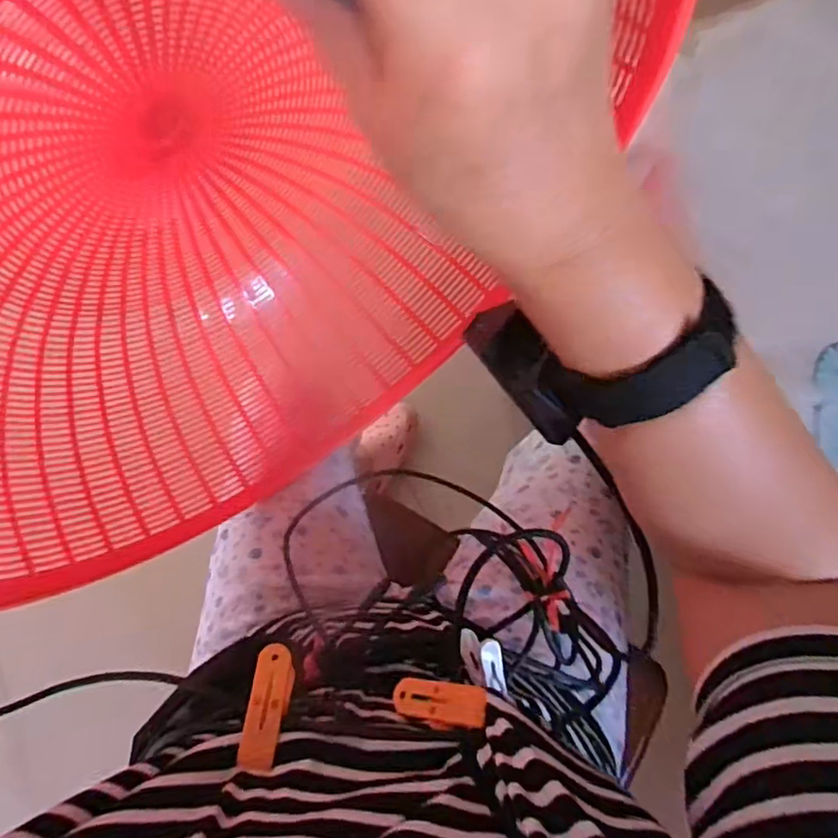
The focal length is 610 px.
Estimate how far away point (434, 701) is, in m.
0.31
